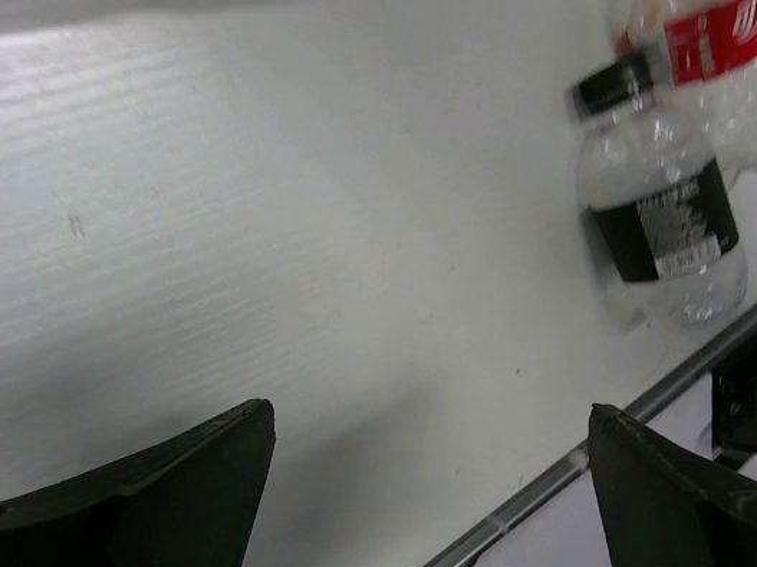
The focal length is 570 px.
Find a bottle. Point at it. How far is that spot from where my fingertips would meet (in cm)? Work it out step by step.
Where the fingertips would meet: at (428, 413), depth: about 14.9 cm
Bottle: at (652, 190), depth: about 25.8 cm
Forward = object depth - fingertip depth = 25.8 - 14.9 = 10.9 cm
Right of the fingertips: about 9.9 cm
Down from the fingertips: about -9.0 cm
Straight-line distance = sqrt(forward^2 + right^2 + down^2) = sqrt(10.9^2 + 9.9^2 + (-9.0)^2) = 17.3 cm
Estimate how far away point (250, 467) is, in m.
0.134
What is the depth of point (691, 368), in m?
0.387
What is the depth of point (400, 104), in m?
0.225
